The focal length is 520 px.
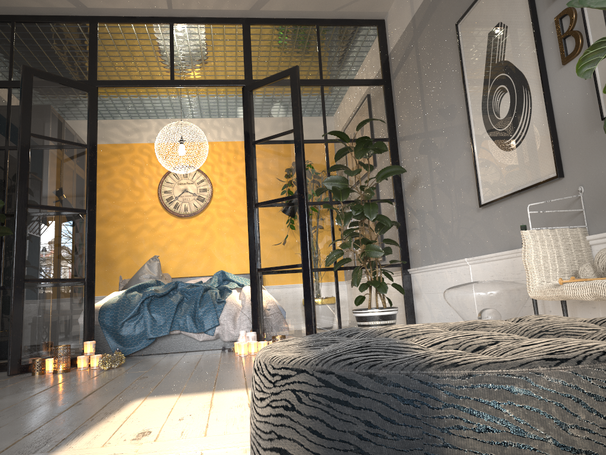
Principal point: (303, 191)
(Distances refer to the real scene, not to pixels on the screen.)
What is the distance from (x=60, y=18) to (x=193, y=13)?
1.17m

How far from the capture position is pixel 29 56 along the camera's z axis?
14.9 feet

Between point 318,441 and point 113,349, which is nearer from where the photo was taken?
point 318,441

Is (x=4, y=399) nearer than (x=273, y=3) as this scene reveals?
Yes

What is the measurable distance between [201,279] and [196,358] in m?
2.15

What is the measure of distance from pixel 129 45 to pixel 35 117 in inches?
43.0

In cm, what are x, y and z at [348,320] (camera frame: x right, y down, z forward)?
(38, 110, 445)

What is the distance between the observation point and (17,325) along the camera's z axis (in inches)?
146

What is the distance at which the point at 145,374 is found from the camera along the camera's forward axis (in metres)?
3.29

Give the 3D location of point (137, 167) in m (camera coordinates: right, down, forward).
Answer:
(-2.26, -0.33, 7.13)

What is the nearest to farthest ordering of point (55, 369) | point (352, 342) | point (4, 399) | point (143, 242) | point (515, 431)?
1. point (515, 431)
2. point (352, 342)
3. point (4, 399)
4. point (55, 369)
5. point (143, 242)

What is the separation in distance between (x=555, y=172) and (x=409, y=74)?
2.19m

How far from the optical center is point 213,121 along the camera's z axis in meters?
7.40

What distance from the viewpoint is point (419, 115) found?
425cm

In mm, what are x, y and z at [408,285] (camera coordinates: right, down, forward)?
(916, 815, 4565)

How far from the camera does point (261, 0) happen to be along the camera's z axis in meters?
4.63

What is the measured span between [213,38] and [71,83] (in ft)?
4.26

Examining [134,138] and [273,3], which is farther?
[134,138]

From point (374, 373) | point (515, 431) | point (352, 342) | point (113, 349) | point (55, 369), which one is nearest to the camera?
point (515, 431)

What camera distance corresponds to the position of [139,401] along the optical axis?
7.73 feet

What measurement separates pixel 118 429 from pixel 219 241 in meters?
5.24

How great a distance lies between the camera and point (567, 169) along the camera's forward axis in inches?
95.8

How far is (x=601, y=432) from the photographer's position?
1.61 feet
